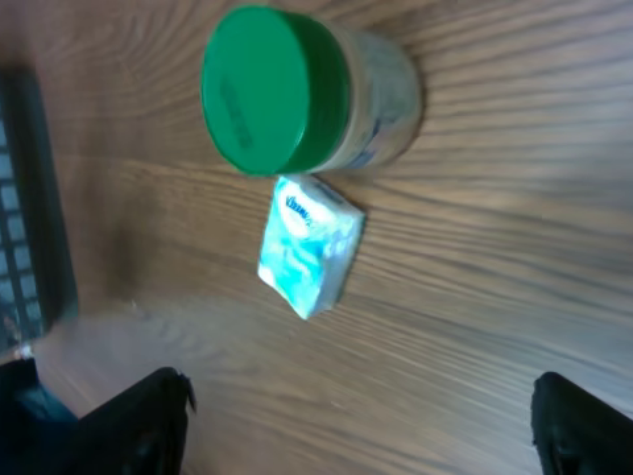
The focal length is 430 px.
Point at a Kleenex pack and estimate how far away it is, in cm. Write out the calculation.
Pixel: (313, 230)
Opposite edges: (293, 307), (324, 185)
Span in the image = sqrt((324 - 293)**2 + (307 - 185)**2) = 126 px
Physical span ~ 7.8 cm
Depth = focal length * physical span / span in the image = 430 * 7.8 / 126 = 26.6 cm
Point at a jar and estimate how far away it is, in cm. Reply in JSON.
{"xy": [310, 85], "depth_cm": 15.4}
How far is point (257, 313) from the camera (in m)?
0.337
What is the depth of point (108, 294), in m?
0.506
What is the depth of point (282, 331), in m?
0.323
